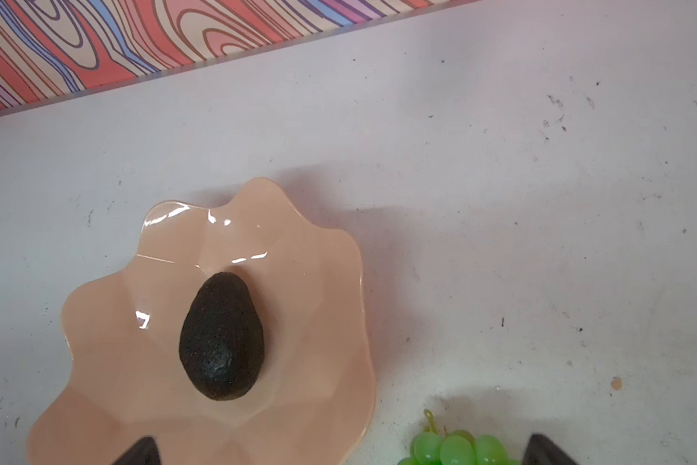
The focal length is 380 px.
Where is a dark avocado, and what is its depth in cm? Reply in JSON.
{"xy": [222, 347], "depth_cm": 27.1}
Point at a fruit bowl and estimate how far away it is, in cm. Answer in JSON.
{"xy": [252, 455], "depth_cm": 27.1}
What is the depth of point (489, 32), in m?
0.41
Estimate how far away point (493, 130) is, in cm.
35.1
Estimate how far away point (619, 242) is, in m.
0.28
